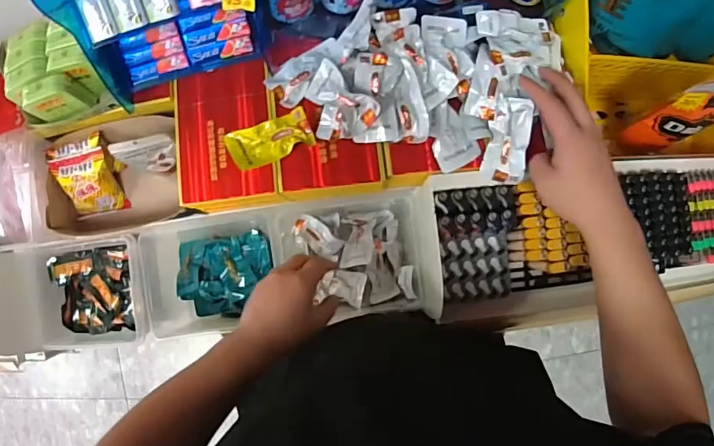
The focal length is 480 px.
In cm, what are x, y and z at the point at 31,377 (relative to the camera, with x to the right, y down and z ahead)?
(-112.7, 52.1, 133.4)

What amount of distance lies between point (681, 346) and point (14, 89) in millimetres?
686

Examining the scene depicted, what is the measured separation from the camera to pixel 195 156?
1.599 feet

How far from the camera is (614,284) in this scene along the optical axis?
1.183ft

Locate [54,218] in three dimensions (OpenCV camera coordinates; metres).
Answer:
(-0.383, -0.013, 0.528)

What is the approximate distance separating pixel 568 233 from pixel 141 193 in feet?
1.69

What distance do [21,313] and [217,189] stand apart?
401mm

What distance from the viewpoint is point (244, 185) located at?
485 mm

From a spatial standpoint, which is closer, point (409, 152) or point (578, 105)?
point (578, 105)

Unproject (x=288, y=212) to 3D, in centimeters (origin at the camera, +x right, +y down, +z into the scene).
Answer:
(-8.9, -1.5, 63.1)

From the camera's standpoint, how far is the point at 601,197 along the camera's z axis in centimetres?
38.3

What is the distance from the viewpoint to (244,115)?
49.3 cm

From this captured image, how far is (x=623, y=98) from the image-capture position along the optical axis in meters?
0.56

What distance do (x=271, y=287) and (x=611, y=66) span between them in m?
0.45

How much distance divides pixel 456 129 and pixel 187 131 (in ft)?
0.93

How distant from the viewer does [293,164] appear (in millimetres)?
491

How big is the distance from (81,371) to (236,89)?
1.31 m

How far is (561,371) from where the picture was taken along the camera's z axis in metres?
1.34

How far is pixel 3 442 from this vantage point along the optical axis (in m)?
1.29
